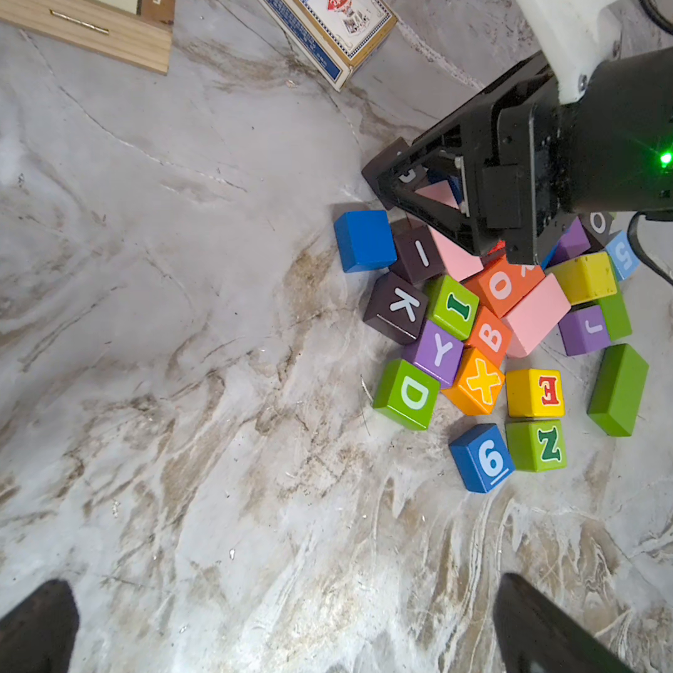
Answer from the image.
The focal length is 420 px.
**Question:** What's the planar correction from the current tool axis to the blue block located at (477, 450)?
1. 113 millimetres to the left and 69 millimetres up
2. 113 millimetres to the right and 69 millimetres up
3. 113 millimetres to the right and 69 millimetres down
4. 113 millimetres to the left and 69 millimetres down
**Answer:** 3. 113 millimetres to the right and 69 millimetres down

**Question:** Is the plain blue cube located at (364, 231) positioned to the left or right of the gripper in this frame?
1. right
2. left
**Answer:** 1. right

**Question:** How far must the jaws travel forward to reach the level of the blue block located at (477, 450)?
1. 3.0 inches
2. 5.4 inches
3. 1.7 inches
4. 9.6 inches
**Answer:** 2. 5.4 inches

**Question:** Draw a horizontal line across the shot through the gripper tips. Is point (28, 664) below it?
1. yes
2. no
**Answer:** 1. yes

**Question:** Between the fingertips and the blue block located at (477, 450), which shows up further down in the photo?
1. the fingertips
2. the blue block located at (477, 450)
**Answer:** 1. the fingertips

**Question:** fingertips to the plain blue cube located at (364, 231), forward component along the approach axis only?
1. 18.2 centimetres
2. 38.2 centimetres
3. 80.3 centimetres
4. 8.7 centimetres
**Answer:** 1. 18.2 centimetres

